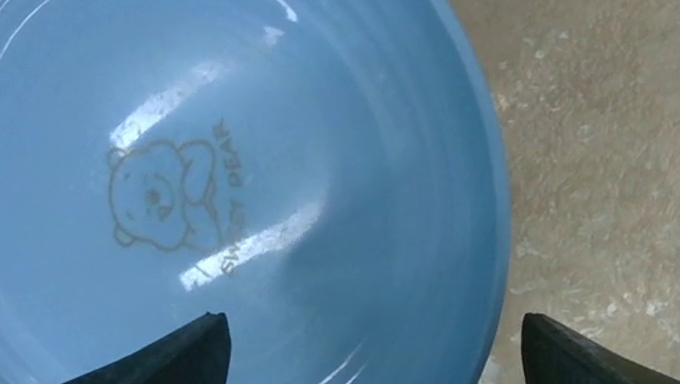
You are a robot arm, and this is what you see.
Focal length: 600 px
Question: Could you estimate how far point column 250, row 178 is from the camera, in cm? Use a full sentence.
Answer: The range from the camera to point column 250, row 178 is 17.2 cm.

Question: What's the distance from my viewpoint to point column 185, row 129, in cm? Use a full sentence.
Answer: The range from the camera to point column 185, row 129 is 17.5 cm.

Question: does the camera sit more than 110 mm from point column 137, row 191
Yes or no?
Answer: Yes.

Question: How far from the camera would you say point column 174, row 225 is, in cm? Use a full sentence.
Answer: Point column 174, row 225 has a depth from the camera of 18.1 cm.

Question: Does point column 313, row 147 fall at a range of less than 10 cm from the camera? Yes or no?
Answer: No.

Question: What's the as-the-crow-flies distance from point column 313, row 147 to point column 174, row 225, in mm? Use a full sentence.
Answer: The distance of point column 313, row 147 from point column 174, row 225 is about 50 mm.

